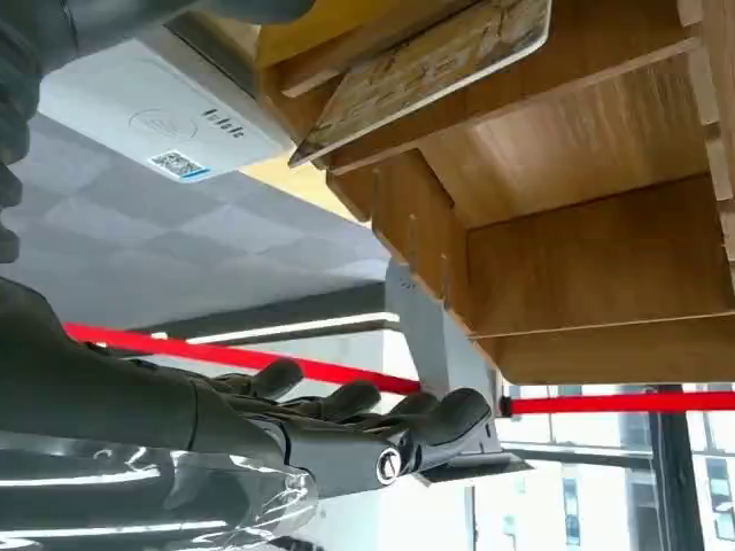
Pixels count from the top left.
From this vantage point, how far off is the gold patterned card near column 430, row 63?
Maybe 0.097 m.
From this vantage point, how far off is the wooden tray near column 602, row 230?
Maybe 0.196 m.
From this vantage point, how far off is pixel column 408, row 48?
Maybe 0.114 m.
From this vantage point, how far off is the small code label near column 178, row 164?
Maybe 0.262 m.
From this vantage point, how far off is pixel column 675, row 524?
Maybe 2.773 m.
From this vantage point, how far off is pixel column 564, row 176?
Maybe 0.196 m.
